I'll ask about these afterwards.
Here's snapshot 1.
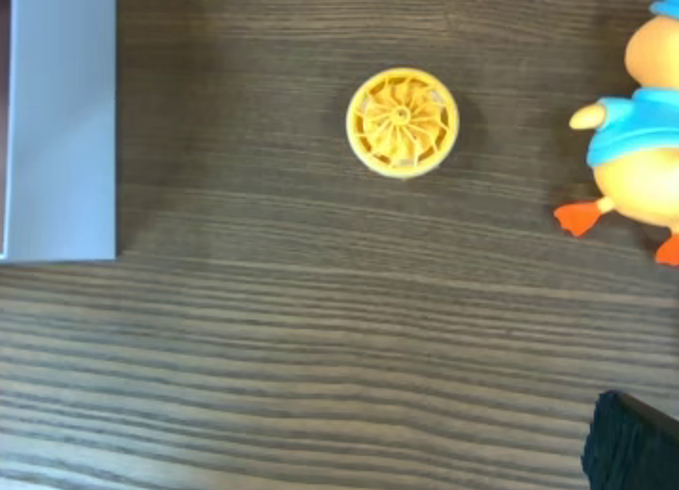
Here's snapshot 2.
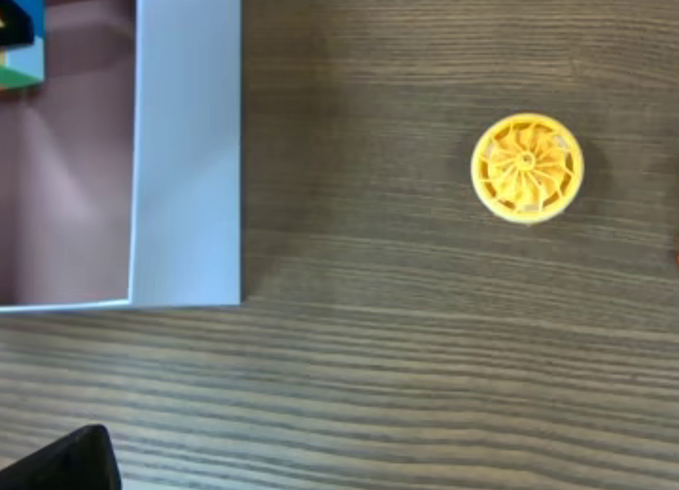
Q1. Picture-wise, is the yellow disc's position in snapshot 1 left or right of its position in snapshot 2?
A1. Left

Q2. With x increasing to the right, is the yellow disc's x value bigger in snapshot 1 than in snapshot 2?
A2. No

